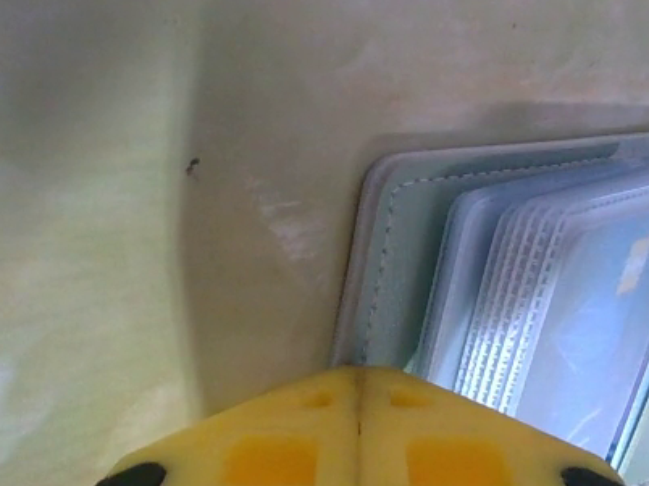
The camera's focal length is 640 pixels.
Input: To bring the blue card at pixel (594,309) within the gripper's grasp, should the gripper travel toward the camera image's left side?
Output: no
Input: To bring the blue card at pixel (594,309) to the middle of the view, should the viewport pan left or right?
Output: right
